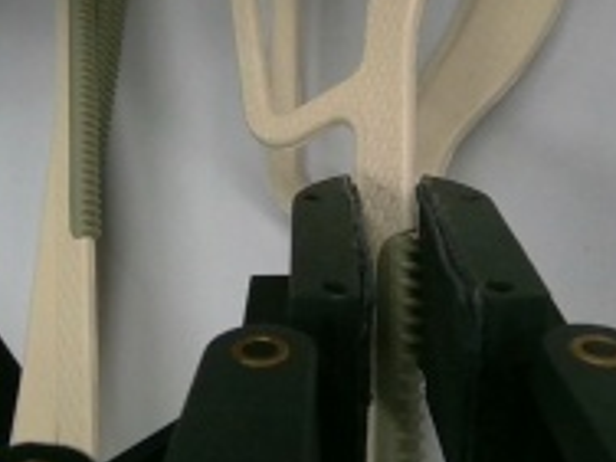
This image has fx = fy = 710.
What's the z-distance of pixel (x=50, y=348) from the camera, in centimeters? Answer in a sentence.

Pixel (x=50, y=348) appears at a camera distance of 16.7 centimeters.

What's the z-distance of pixel (x=519, y=211) from the camera, in centimeters? Answer in a sentence.

Pixel (x=519, y=211) appears at a camera distance of 14.7 centimeters.

What's the z-distance of pixel (x=201, y=24) from the camera, in centimeters? Answer in a sentence.

Pixel (x=201, y=24) appears at a camera distance of 18.4 centimeters.

What's the z-distance of pixel (x=450, y=211) from the camera, in centimeters? Answer in a sentence.

Pixel (x=450, y=211) appears at a camera distance of 9.3 centimeters.

